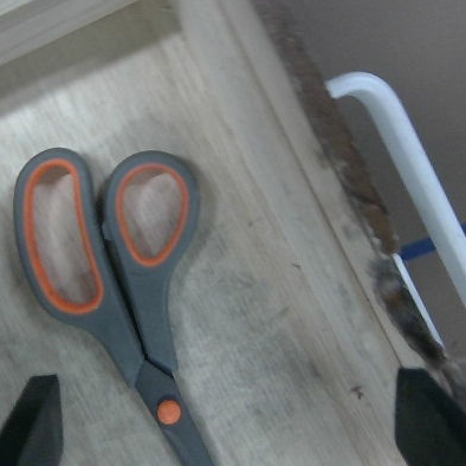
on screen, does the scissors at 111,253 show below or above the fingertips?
Above
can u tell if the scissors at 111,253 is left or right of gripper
Left
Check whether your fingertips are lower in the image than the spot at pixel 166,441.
No
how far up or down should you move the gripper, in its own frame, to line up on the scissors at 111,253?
Up by 2.0 centimeters
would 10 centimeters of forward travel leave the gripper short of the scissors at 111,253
No
